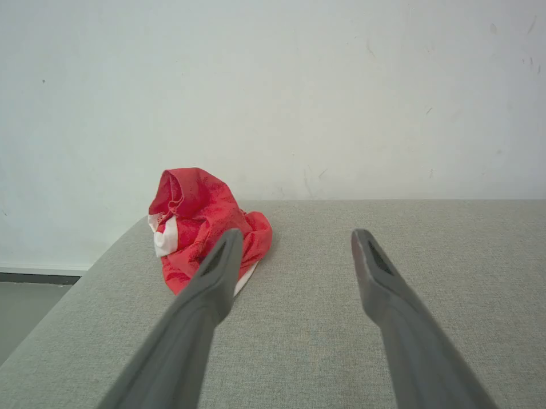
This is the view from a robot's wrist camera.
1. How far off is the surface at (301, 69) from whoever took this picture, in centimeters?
51.1
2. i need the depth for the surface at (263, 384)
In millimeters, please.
217
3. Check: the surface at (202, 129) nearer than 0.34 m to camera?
Nope
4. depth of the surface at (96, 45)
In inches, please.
22.1
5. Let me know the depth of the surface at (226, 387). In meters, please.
0.221
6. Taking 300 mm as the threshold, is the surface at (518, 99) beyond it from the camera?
Yep
